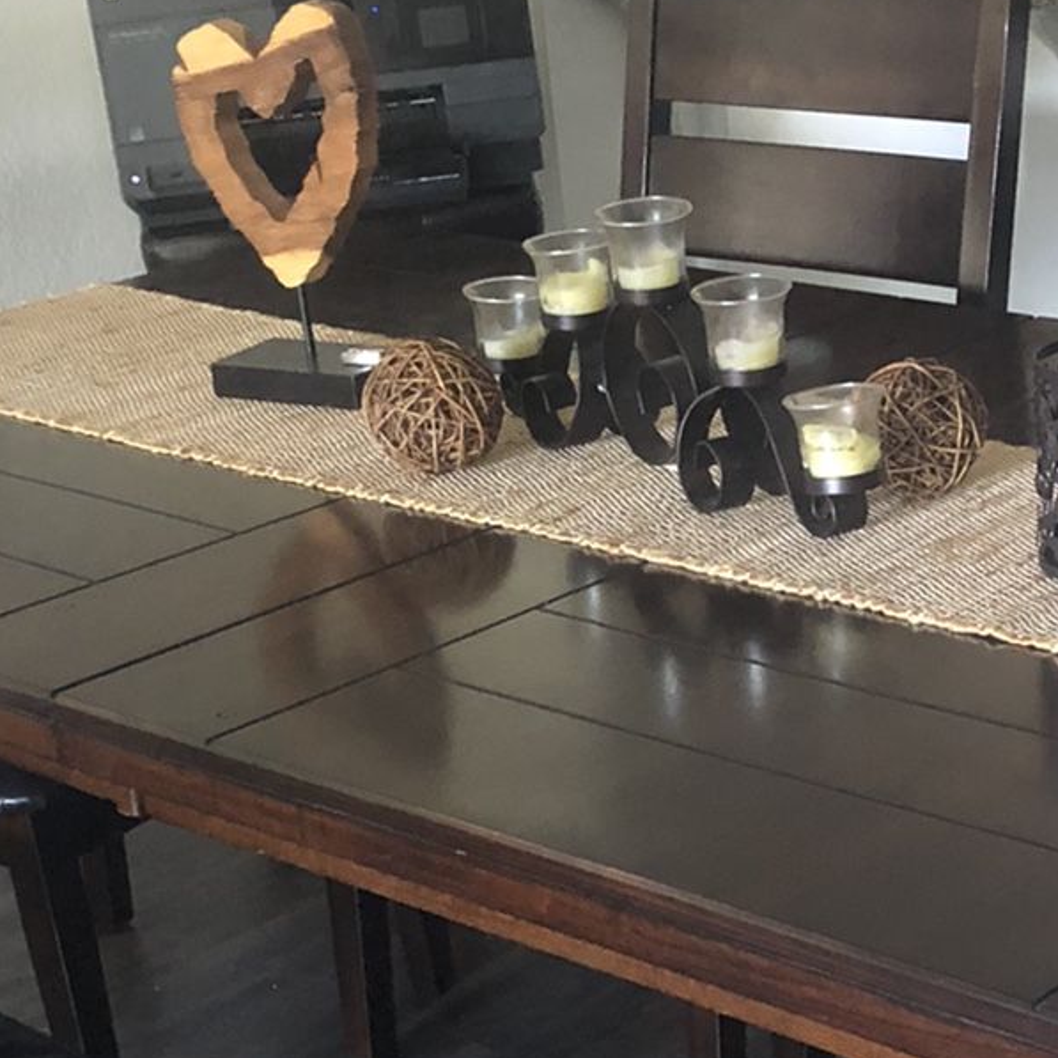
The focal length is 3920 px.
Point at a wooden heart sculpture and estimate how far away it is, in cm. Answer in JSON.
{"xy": [259, 94], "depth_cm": 298.0}
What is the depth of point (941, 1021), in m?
2.18
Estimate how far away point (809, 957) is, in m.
2.22
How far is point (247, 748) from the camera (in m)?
2.48
